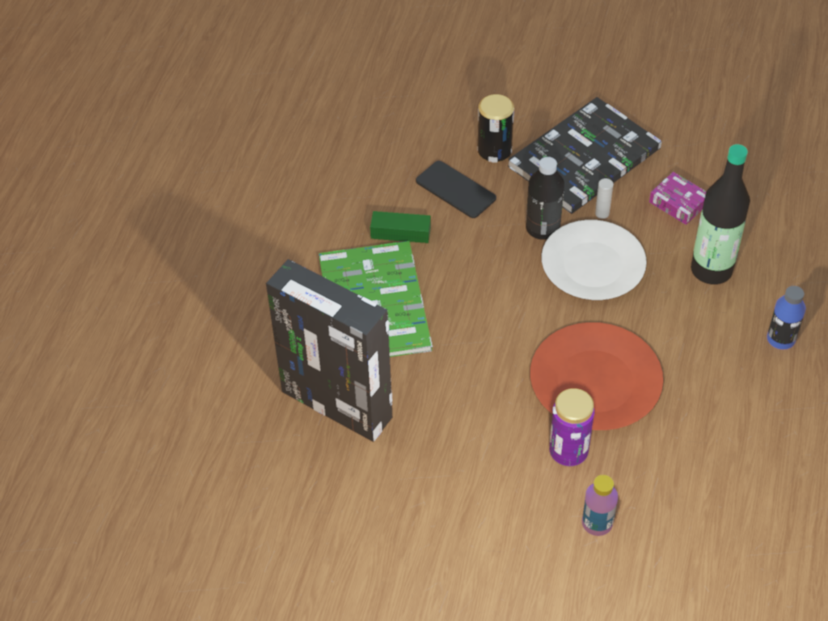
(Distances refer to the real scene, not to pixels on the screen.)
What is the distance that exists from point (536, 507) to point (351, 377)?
14.27 inches

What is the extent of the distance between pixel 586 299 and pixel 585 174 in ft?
0.937

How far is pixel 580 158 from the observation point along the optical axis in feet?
9.227

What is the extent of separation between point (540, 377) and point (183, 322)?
0.633 m

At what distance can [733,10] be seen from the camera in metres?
3.095

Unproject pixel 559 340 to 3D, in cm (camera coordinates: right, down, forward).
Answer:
(25.0, 5.1, 255.2)

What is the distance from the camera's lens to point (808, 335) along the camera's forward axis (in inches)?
101.19

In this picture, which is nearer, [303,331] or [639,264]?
[303,331]

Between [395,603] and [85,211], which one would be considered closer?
[395,603]

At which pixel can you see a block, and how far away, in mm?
(400, 226), 2694 mm

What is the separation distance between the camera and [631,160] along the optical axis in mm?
2807

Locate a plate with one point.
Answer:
(593, 259)

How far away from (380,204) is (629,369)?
577mm

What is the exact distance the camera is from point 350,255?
268.2 cm

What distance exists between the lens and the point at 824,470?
94.61 inches

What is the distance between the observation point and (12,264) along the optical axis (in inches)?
106.16

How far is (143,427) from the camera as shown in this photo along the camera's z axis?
2.474 meters

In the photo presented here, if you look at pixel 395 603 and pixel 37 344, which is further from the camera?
pixel 37 344

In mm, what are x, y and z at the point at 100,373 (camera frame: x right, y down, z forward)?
(-537, 109, 2543)
